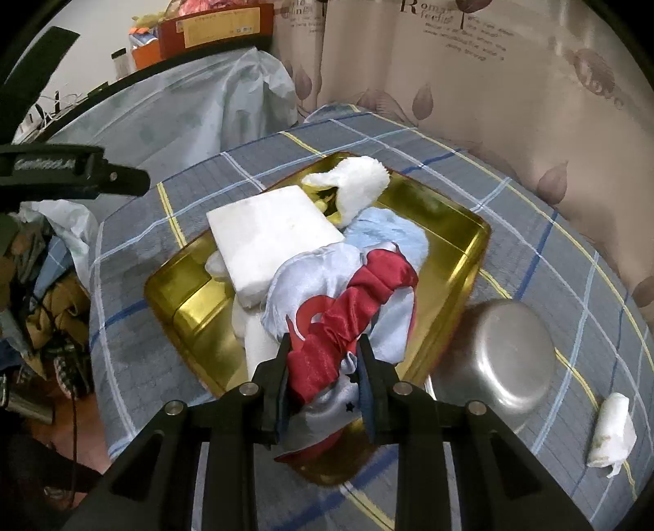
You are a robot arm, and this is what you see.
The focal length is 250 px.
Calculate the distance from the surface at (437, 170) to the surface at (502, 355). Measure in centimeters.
29.0 centimeters.
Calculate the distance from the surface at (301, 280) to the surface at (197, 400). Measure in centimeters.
11.7 centimeters.
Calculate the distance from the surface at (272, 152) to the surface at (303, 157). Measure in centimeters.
5.2 centimeters.
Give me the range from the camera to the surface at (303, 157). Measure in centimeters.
32.8 centimeters.
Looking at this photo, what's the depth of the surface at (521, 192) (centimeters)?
30.9 centimeters.
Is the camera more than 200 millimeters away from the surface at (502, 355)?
No.
